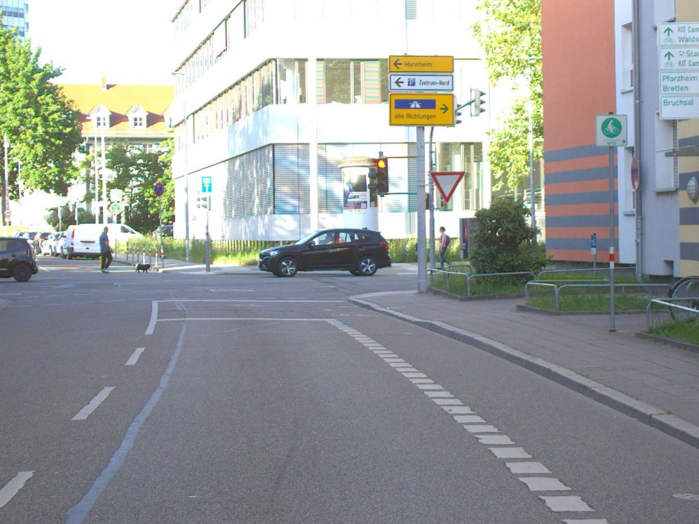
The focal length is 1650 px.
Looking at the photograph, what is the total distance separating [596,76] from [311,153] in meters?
33.4

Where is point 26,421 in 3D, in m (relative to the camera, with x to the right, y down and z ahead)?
(-2.64, 1.29, 13.51)

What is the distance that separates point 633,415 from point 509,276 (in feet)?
69.2

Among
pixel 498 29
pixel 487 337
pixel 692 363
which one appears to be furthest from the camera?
pixel 498 29

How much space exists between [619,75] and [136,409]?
26950 millimetres

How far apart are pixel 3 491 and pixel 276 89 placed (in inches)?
2701

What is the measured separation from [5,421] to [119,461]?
3.09m

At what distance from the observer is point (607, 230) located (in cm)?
4004

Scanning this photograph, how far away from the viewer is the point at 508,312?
2756 cm

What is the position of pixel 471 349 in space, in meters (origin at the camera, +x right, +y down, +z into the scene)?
(1.57, 1.12, 21.40)

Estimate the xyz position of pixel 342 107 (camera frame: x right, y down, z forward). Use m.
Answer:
(-0.33, -6.81, 73.23)

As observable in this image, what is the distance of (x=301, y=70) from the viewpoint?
73.9 meters

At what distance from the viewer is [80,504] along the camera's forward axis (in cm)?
912

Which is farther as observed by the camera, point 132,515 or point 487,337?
point 487,337

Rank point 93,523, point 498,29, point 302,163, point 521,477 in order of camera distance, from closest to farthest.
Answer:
1. point 93,523
2. point 521,477
3. point 498,29
4. point 302,163

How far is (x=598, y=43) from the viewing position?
4040 cm

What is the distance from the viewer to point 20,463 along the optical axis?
10.9m

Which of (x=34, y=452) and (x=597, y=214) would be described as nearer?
(x=34, y=452)

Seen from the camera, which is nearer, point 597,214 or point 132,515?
point 132,515

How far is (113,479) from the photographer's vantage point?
394 inches

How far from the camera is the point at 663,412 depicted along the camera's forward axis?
13.3 metres

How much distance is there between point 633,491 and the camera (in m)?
9.55

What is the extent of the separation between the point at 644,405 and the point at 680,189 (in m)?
14.7
